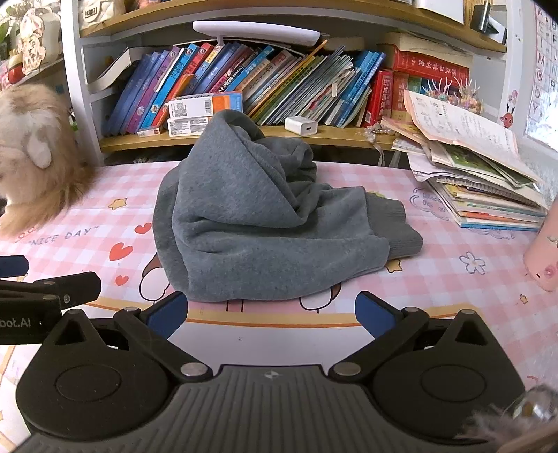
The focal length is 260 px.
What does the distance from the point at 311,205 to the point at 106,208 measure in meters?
0.319

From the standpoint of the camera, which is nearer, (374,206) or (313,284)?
(313,284)

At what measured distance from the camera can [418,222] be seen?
1.049 ft

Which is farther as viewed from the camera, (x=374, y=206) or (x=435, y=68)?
(x=435, y=68)

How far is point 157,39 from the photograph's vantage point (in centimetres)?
50.8

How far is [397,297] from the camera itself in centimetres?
22.8

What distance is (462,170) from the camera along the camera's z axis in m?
0.288

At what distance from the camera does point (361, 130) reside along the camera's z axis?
499 mm

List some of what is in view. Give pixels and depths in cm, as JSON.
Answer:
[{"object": "table", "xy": [453, 278], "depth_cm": 24.0}, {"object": "sweater", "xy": [265, 222], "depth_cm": 23.1}]

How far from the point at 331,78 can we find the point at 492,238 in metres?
0.414

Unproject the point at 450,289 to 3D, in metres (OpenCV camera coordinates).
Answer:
(0.195, 0.062, 0.229)

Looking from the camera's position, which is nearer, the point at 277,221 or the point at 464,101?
the point at 277,221

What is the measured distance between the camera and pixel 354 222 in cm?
27.3

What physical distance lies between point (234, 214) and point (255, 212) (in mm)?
19

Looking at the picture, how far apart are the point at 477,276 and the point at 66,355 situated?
0.361 meters

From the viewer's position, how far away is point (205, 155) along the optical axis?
0.230 metres

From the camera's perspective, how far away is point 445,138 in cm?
28.7

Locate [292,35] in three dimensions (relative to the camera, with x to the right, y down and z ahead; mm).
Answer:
(34, -312, 323)
